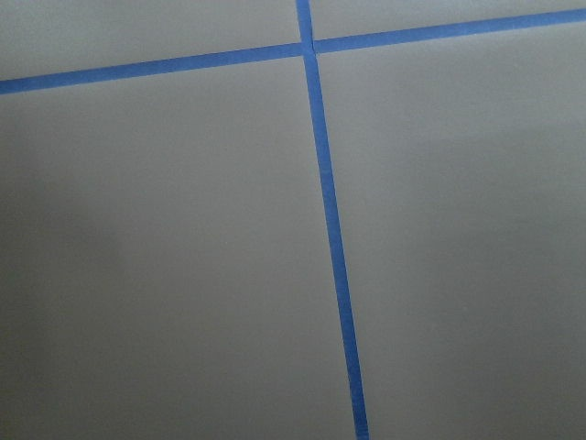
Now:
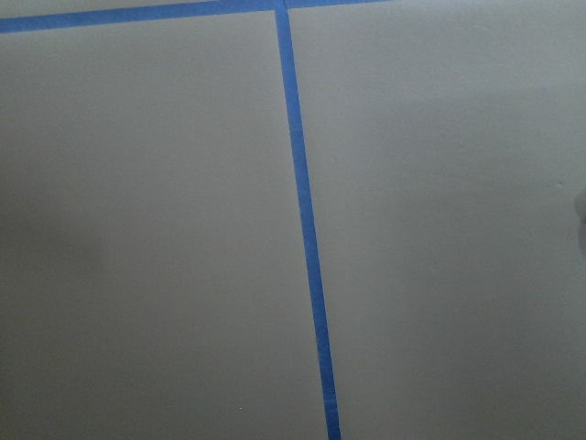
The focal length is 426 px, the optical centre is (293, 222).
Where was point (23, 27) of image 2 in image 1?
[66, 81]
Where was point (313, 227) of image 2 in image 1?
[343, 267]
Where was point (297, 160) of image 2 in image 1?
[326, 202]
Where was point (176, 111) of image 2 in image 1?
[209, 156]
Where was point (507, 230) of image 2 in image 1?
[541, 267]
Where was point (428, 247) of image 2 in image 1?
[460, 285]
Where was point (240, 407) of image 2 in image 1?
out of view
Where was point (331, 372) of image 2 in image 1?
[363, 410]
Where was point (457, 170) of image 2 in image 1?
[488, 207]
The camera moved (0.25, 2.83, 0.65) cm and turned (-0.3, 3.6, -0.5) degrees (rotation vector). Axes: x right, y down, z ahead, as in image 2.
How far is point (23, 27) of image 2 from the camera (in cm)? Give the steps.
Same point in image 1: (66, 81)
Lens distortion: small
Corrected for the turn = (66, 81) rotated by (0.3, -3.6, 0.5) degrees = (31, 71)
Disparity in y = 71 - 27 = 44 px
Pixels from centre = 71 - 222 = -151 px
Depth = (focal length · move down - pixels from centre · move ahead) / disparity = (426 · 2.83 - (-151) · 0.65) / 44 = (1205.58 - (-98.15)) / 44 = 1303.73 / 44 = 29.6 cm
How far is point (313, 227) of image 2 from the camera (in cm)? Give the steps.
Same point in image 1: (343, 267)
Lens distortion: small
Corrected for the turn = (343, 267) rotated by (0.3, -3.6, 0.5) degrees = (316, 265)
Disparity in y = 265 - 227 = 38 px
Pixels from centre = 265 - 222 = 43 px
Depth = (focal length · move down - pixels from centre · move ahead) / disparity = (426 · 2.83 - 43 · 0.65) / 38 = (1205.58 - 27.95) / 38 = 1177.63 / 38 = 31.0 cm
